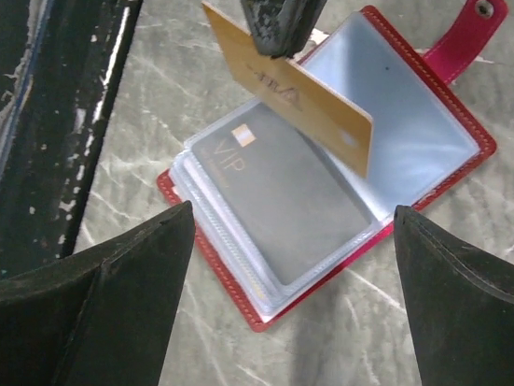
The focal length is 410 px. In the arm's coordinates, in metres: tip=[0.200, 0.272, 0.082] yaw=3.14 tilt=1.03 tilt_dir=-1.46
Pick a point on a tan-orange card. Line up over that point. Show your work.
Tan-orange card: at (296, 97)
Where the gripper would land: (315, 219)
Gap right in the image ≈ 0.001 m
Gap up in the image ≈ 0.046 m
Image right, in the arm's axes = (cos(yaw), sin(yaw)) = (cos(3.14), sin(3.14)) = (-1.000, 0.002)
Image up, in the arm's axes = (-sin(yaw), cos(yaw)) = (-0.002, -1.000)
Move = gap right * image right + gap up * image up = 0.001 * (-1.000, 0.002) + 0.046 * (-0.002, -1.000) = (-0.001, -0.046) m
Target = tip + move = (0.200, 0.272) + (-0.001, -0.046) = (0.199, 0.226) m
Length of the move = sqrt((-0.001)^2 + (-0.046)^2) = 0.046 m
Lined up already (within 0.02 m)? 0.046 >= 0.02, so no
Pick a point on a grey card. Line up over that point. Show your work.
Grey card: at (282, 191)
Where the gripper would land: (315, 219)
Gap right in the image ≈ -0.017 m
Gap up in the image ≈ 0.014 m
Image right, in the arm's axes = (cos(yaw), sin(yaw)) = (cos(3.14), sin(3.14)) = (-1.000, 0.002)
Image up, in the arm's axes = (-sin(yaw), cos(yaw)) = (-0.002, -1.000)
Move = gap right * image right + gap up * image up = -0.017 * (-1.000, 0.002) + 0.014 * (-0.002, -1.000) = (0.017, -0.014) m
Target = tip + move = (0.200, 0.272) + (0.017, -0.014) = (0.217, 0.258) m
Length of the move = sqrt(0.017^2 + (-0.014)^2) = 0.022 m
Lined up already (within 0.02 m)? 0.022 >= 0.02, so no
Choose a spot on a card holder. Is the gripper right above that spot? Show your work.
Card holder: at (426, 130)
Where the gripper would land: (315, 219)
Gap right in the image ≈ 0.054 m
Gap up in the image ≈ 0.043 m
Image right, in the arm's axes = (cos(yaw), sin(yaw)) = (cos(3.14), sin(3.14)) = (-1.000, 0.002)
Image up, in the arm's axes = (-sin(yaw), cos(yaw)) = (-0.002, -1.000)
Move = gap right * image right + gap up * image up = 0.054 * (-1.000, 0.002) + 0.043 * (-0.002, -1.000) = (-0.054, -0.043) m
Target = tip + move = (0.200, 0.272) + (-0.054, -0.043) = (0.146, 0.229) m
Length of the move = sqrt((-0.054)^2 + (-0.043)^2) = 0.069 m
Lined up (within 0.02 m)? 0.069 >= 0.02, so no
